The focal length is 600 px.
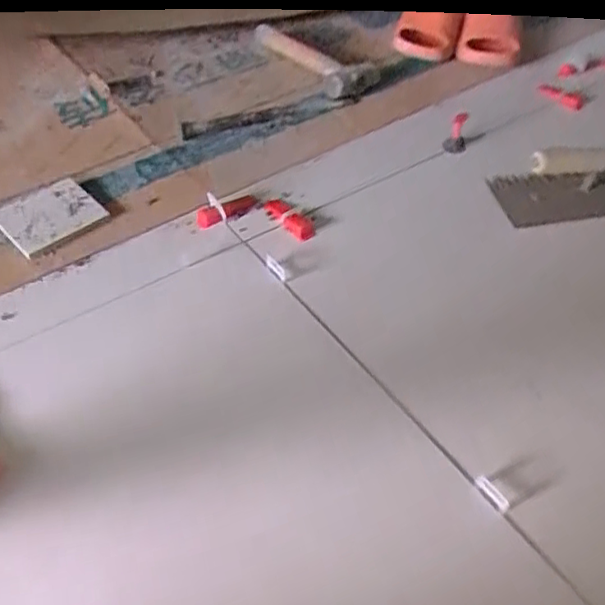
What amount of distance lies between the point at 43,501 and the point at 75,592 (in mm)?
85

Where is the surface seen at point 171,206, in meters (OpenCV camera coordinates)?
(-0.173, -0.127, 0.789)

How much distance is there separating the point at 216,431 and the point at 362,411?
15.6cm

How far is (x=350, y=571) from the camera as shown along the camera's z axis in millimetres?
573

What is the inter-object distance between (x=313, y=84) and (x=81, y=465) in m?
0.809

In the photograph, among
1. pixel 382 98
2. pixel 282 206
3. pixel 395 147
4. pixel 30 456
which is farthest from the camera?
pixel 382 98

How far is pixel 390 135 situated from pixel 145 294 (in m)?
0.476

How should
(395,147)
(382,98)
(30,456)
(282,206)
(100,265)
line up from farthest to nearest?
(382,98) → (395,147) → (282,206) → (100,265) → (30,456)

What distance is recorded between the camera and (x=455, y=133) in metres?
0.942

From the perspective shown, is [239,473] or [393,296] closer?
[239,473]

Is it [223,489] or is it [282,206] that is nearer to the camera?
[223,489]

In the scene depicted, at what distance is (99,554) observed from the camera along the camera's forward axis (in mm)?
546

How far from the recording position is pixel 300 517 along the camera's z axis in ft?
1.972

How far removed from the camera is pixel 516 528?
0.535 meters

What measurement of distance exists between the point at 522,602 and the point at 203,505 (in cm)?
30.2

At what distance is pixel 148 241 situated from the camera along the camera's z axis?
2.404 feet

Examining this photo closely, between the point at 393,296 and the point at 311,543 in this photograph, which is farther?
the point at 393,296

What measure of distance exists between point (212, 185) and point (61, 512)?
1.469ft

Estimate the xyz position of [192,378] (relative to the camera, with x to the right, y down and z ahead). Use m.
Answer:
(-0.129, 0.089, 0.701)

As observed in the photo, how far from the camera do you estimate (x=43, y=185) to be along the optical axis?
79.2cm

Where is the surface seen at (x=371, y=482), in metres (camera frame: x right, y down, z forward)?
(0.070, 0.182, 0.605)

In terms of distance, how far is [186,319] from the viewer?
72.0 cm

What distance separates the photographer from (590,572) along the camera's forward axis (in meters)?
0.518
